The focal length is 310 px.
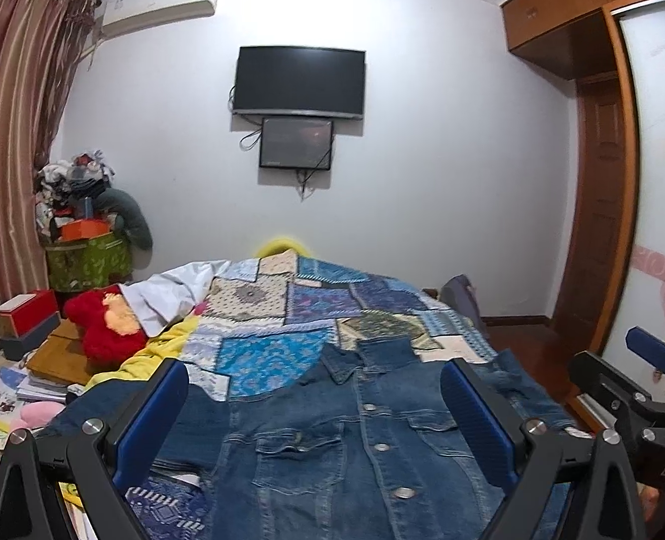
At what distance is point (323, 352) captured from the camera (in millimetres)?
605

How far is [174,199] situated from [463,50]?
7.044 ft

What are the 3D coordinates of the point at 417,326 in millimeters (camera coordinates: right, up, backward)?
(219, -145, -768)

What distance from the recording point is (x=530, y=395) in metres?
0.424

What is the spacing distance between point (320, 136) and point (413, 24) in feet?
3.470

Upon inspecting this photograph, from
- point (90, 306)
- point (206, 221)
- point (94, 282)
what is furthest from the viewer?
point (206, 221)

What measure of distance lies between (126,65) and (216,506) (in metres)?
2.358

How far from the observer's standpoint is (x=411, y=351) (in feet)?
1.991

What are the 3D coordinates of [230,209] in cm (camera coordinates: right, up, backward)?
(-60.6, 36.3, -175.2)

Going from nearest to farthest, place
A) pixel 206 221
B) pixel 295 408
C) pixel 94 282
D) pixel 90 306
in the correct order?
pixel 295 408
pixel 90 306
pixel 94 282
pixel 206 221

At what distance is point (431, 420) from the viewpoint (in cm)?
41.7

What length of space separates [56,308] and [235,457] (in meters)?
1.102

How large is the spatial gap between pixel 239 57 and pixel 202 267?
1.295 metres

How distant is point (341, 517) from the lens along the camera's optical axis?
0.232 m

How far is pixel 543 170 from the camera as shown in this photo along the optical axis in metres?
1.819

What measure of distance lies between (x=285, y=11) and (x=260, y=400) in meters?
2.067

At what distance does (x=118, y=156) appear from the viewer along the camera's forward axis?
155.8 cm

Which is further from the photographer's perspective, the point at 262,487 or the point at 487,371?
the point at 487,371

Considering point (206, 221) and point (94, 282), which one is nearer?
point (94, 282)

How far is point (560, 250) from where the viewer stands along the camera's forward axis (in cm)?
200.9

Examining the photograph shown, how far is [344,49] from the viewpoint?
1475 millimetres

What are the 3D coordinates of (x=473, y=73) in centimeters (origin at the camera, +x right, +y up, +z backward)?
(96.5, 131.2, -160.6)
